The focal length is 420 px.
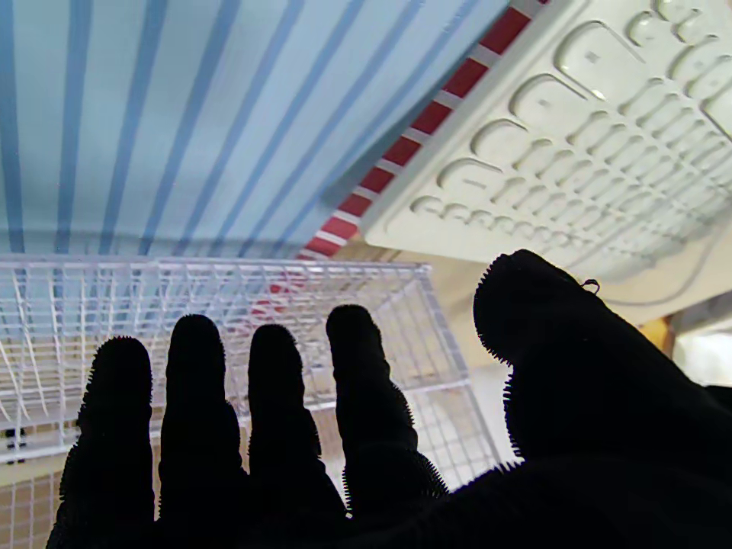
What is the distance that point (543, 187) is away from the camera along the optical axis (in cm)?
21.1

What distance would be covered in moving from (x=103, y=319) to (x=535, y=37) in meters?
0.260

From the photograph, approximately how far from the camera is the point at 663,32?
0.152 m

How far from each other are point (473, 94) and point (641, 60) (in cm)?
6.0

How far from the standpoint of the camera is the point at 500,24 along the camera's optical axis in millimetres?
143

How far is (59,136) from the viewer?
12.7cm

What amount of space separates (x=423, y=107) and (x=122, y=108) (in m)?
0.110

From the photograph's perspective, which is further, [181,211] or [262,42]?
[181,211]

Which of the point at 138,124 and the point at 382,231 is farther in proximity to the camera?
the point at 382,231

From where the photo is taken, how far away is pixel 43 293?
198 millimetres

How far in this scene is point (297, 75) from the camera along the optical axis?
0.449 feet

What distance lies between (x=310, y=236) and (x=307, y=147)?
0.070 metres

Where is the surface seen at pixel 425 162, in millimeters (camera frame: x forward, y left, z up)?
(174, -23, 45)

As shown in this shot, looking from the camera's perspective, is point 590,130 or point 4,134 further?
point 590,130

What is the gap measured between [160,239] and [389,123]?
0.119 meters

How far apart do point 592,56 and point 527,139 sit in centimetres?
3.5

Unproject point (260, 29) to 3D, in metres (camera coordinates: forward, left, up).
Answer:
(0.119, 0.031, 0.071)

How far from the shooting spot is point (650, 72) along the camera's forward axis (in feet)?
0.551

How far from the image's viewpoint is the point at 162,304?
23.3 cm

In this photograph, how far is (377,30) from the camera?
0.431 ft

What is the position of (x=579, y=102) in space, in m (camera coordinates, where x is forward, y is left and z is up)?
(0.169, -0.081, 0.066)
